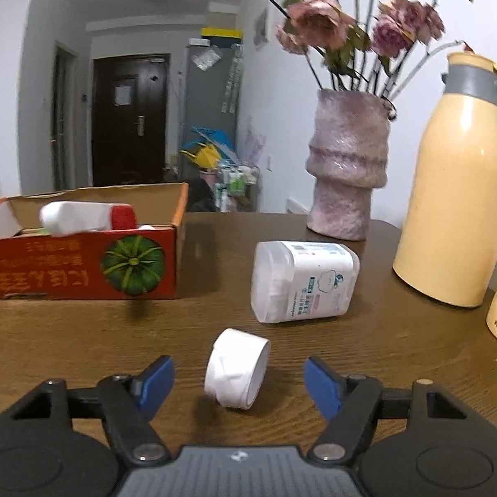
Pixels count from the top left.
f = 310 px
If the cream thermos were pushed sideways toward the image's middle, would it go right or left? Left
Pulling a blind down over this picture from the top, which disappears first: the white plastic jar or the cream thermos? The cream thermos
To approach the cream thermos from the side facing the white plastic jar, do I come in from the left or right, in the camera view? Left
If something were placed exactly halfway between the white plastic jar and the red cap at [123, 217], would it appear to the left of the white plastic jar? Yes
